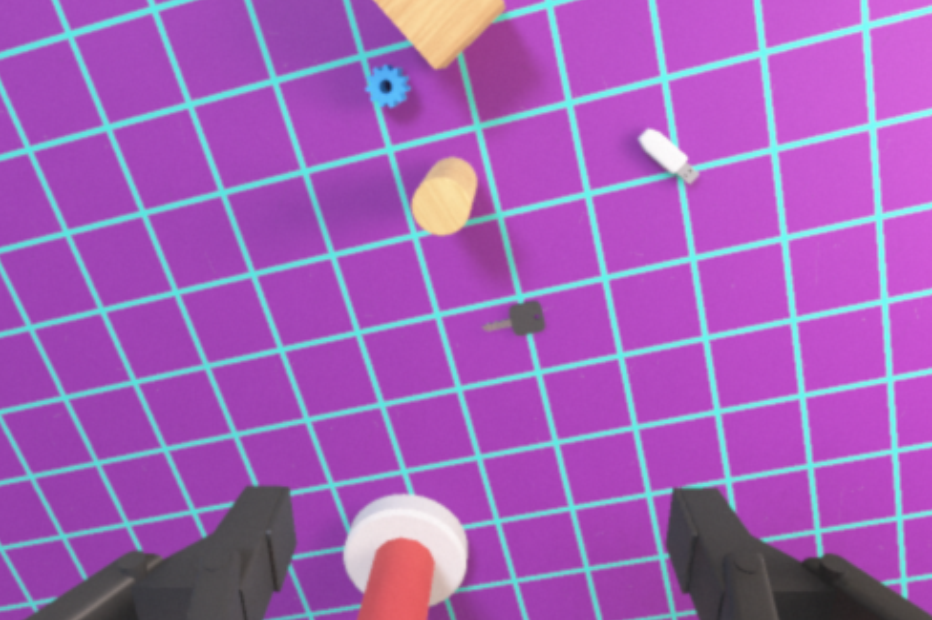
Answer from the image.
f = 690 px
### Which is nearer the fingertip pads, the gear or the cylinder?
cylinder

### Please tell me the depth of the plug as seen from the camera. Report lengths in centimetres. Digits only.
40.6

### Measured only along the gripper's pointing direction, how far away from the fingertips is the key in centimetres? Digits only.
29.4

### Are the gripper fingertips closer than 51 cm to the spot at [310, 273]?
yes

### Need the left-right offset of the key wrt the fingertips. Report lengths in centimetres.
2.8 right

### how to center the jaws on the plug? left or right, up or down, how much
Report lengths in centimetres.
11.0 right, then 2.2 up

